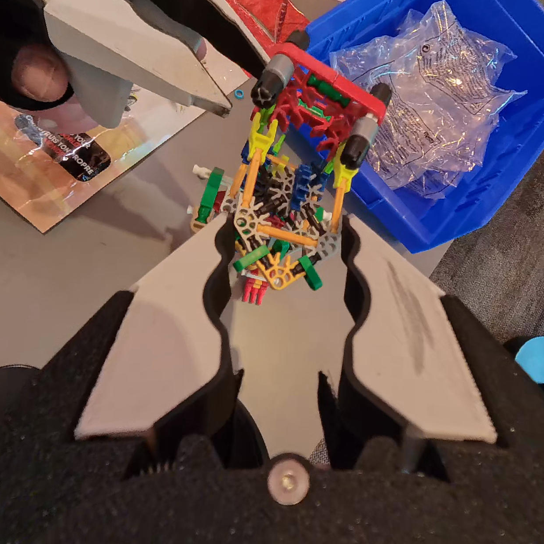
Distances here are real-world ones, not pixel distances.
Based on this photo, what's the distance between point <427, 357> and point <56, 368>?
0.077 metres
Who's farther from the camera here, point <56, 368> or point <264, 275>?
Point <264, 275>
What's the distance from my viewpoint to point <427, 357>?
0.075 metres
